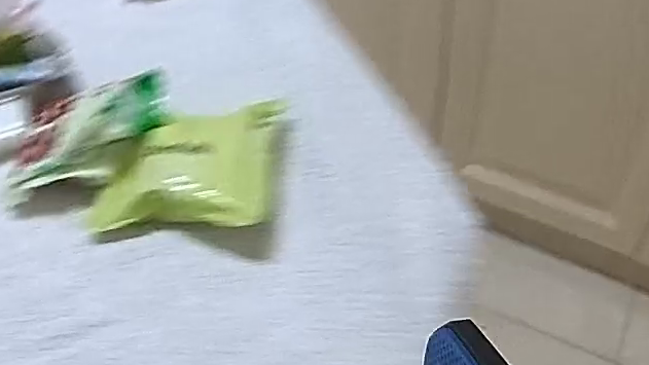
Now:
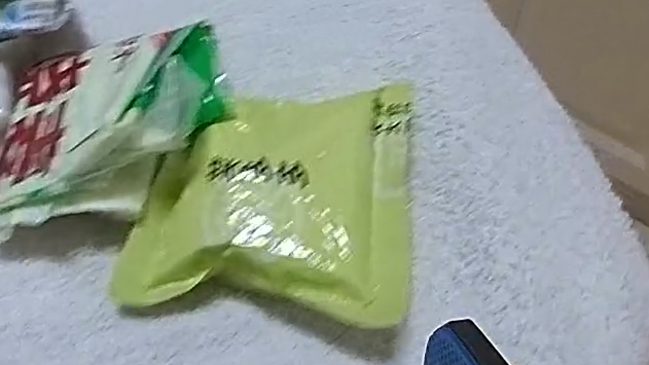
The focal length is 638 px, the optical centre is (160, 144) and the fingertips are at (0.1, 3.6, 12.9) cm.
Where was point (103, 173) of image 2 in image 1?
[85, 151]
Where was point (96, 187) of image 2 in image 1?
[81, 161]
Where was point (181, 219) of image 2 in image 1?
[132, 180]
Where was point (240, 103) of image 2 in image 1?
[172, 117]
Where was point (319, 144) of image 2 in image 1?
[216, 135]
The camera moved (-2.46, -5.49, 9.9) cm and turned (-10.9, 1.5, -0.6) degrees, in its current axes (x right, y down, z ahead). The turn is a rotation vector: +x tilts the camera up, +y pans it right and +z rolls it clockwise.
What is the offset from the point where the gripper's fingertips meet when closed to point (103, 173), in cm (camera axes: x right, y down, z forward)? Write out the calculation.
Match in image 1: (85, 151)
Lens distortion: small
Corrected for the turn = (85, 151) rotated by (10.9, -1.5, 0.6) degrees = (67, 27)
Shift in y = 27 − 173 = -146 px
Pixels from centre = 27 − 144 = -117 px
Depth = (focal length × move down − pixels from centre × move ahead) / shift = (638 × (-5.49) − (-117) × 9.9) / (-146) = (-3502.62 − (-1158.3)) / (-146) = -2344.32 / (-146) = 16.1 cm
Right of the camera = (x − centre x) × depth / focal length = (103 − 160) × 16.1 / 638 = -1.4 cm
Down from the camera = (y − centre y) × depth / focal length = (173 − 144) × 16.1 / 638 = 0.7 cm
Offset = (right, down, depth) − fingertips = (-1.4, 0.7, 16.1) − (0.1, 3.6, 12.9) = (-1.5, -2.9, 3.2) cm
If I closed now, would that point be between the fingertips? no
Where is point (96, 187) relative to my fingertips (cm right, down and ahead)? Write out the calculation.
Match in image 1: (81, 161)
Lens distortion: small
Corrected for the turn = (81, 161) rotated by (10.9, -1.5, 0.6) degrees = (63, 38)
Shift in y = 38 − 187 = -149 px
Pixels from centre = 38 − 144 = -106 px
Depth = (focal length × move down − pixels from centre × move ahead) / shift = (638 × (-5.49) − (-106) × 9.9) / (-149) = (-3502.62 − (-1049.4)) / (-149) = -2453.22 / (-149) = 16.5 cm
Right of the camera = (x − centre x) × depth / focal length = (96 − 160) × 16.5 / 638 = -1.7 cm
Down from the camera = (y − centre y) × depth / focal length = (187 − 144) × 16.5 / 638 = 1.1 cm
Offset = (right, down, depth) − fingertips = (-1.7, 1.1, 16.5) − (0.1, 3.6, 12.9) = (-1.8, -2.5, 3.6) cm
If I closed now, would that point be between the fingertips? no
